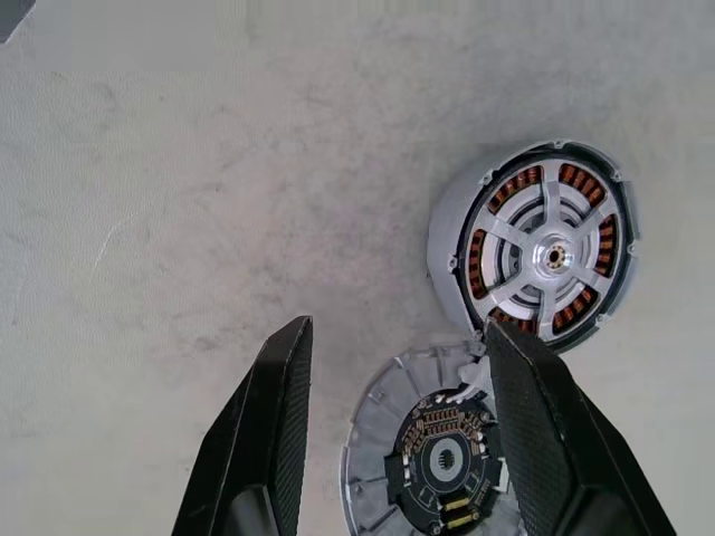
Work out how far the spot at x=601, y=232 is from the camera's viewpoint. 16.9 centimeters
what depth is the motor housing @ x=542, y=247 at 16.1 centimeters
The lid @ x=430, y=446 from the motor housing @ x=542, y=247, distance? 8.1 centimeters
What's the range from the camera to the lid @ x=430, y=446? 14.3 centimeters
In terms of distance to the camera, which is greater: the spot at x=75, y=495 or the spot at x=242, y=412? The spot at x=75, y=495
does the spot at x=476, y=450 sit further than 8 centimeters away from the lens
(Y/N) Y
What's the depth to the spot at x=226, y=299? 15.6 centimeters
